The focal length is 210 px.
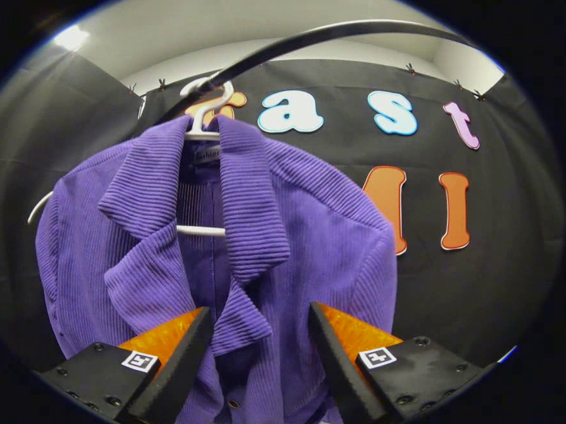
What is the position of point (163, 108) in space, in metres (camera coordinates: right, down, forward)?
(-0.515, -0.541, 0.712)

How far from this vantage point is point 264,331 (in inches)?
4.48

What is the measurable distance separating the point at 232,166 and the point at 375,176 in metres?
0.568

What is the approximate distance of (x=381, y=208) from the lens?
58.6cm

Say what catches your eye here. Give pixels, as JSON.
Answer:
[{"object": "small button", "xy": [231, 403]}, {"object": "white hanger", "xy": [203, 137]}]

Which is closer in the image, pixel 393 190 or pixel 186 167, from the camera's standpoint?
pixel 186 167

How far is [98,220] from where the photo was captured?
0.123m

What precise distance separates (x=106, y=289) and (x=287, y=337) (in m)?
0.152

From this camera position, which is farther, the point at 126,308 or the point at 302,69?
the point at 302,69

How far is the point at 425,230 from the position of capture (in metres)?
0.573

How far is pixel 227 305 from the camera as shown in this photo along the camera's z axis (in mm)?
120

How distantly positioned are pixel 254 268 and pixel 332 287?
61 mm

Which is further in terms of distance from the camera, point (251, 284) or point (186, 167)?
point (186, 167)

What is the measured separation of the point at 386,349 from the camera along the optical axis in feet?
0.214

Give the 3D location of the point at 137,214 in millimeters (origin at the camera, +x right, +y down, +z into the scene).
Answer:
(-95, 1, 114)

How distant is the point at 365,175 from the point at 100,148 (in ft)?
3.210

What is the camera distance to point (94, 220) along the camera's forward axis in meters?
0.122

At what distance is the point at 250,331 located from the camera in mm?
113
